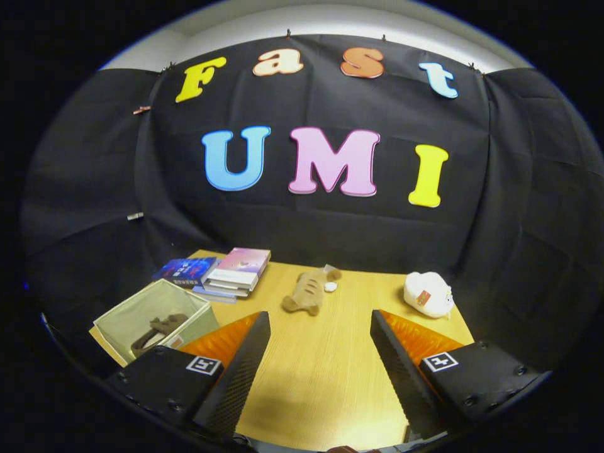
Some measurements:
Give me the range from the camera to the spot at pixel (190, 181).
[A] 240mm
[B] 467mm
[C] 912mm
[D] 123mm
C
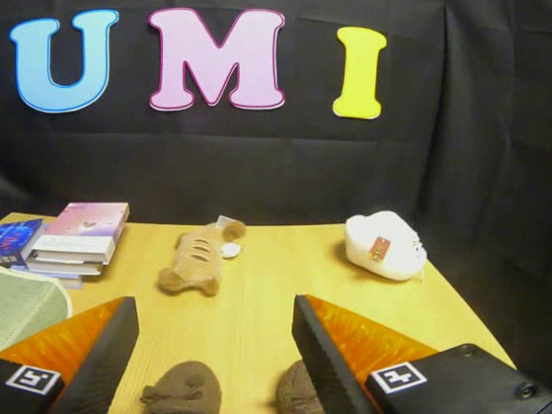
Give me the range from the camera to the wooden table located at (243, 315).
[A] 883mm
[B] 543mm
B
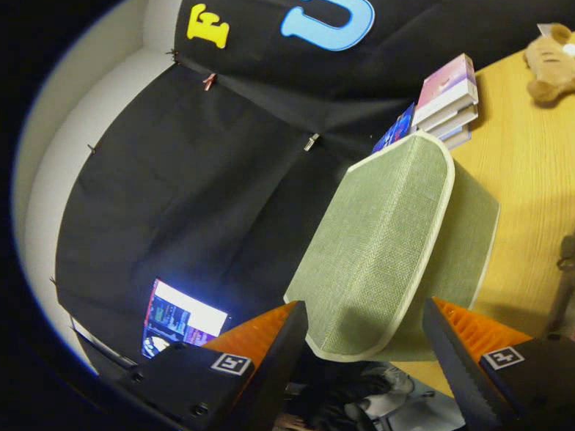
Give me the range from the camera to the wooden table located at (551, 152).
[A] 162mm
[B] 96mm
A
